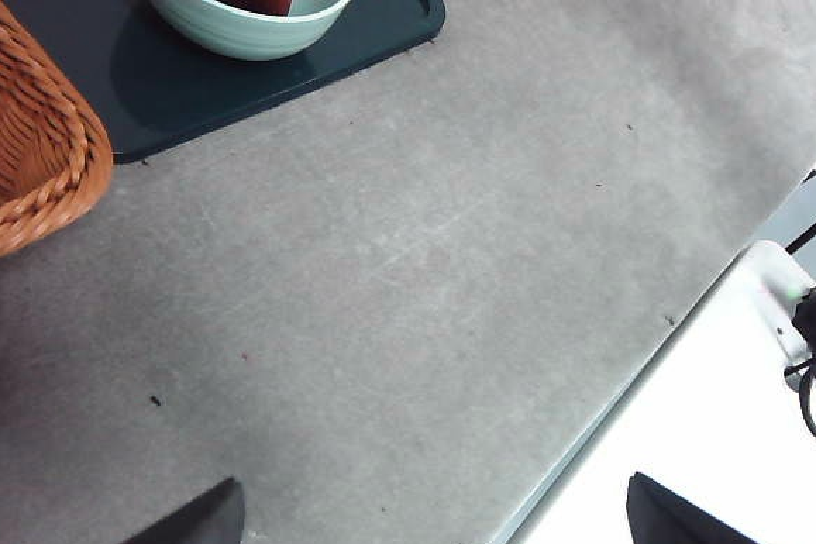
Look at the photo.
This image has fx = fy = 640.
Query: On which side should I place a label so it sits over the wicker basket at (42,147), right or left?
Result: Left
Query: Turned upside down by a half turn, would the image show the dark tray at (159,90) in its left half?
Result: No
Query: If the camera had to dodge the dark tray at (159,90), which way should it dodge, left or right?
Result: Right
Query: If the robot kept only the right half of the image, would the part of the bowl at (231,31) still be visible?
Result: No
